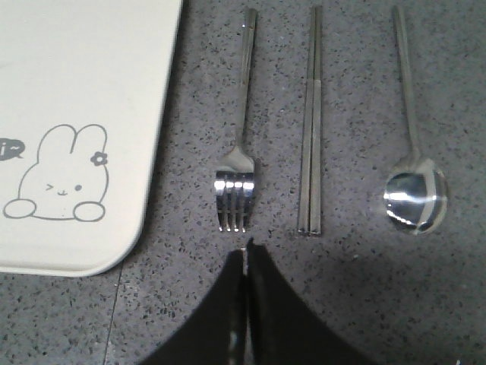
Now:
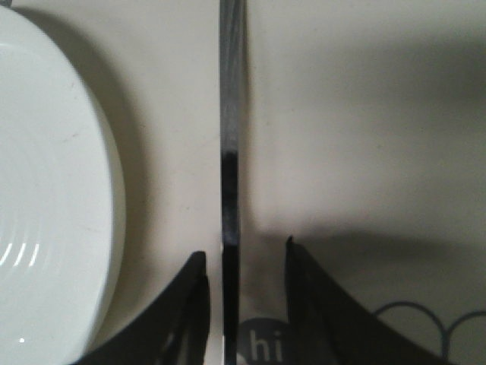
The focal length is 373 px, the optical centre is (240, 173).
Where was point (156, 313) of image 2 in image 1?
on the gripper
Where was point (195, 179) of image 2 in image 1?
out of view
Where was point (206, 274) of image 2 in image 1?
on the gripper
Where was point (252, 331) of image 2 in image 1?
out of view
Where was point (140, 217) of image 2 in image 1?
out of view
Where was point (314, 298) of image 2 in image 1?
on the gripper
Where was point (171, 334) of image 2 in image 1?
on the gripper
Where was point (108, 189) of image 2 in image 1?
out of view
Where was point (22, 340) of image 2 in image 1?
out of view
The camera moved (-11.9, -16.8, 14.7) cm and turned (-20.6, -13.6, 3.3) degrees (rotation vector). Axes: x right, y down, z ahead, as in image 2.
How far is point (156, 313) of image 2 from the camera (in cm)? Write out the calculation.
In image 1: it moves with the camera, so can't triangulate
Estimated depth ≈ 7.9 cm
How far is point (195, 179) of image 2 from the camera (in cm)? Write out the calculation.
In image 1: out of view, so can't triangulate
Estimated depth ≈ 14.0 cm
